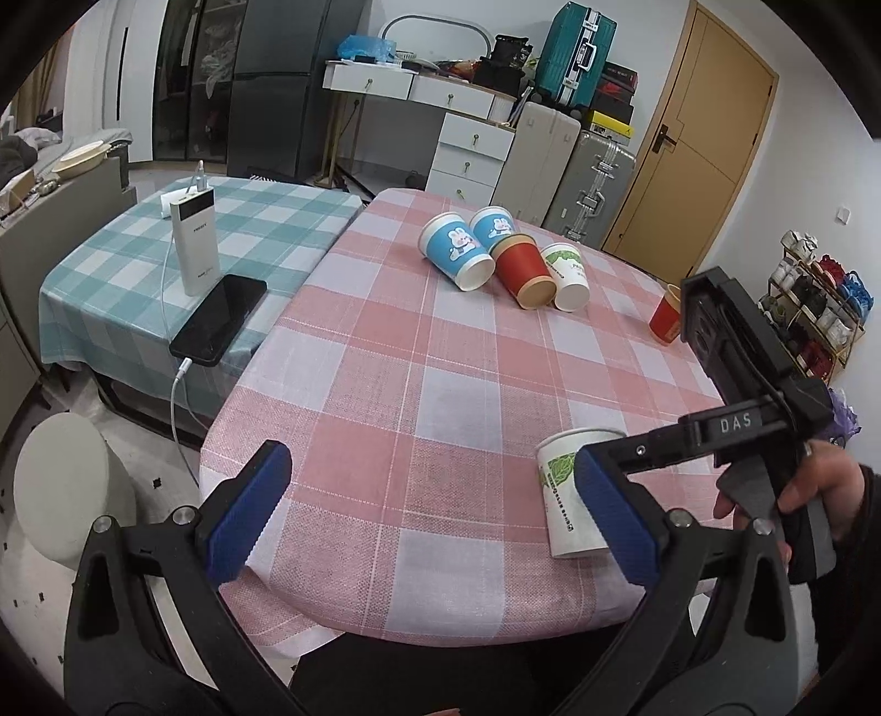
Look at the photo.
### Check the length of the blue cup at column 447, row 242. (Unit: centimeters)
10.6 cm

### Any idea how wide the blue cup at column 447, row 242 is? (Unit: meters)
0.060 m

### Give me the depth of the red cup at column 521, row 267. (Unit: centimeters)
41.6 cm

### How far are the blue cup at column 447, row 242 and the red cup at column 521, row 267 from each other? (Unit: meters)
0.100 m

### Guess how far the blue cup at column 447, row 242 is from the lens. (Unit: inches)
15.9 in

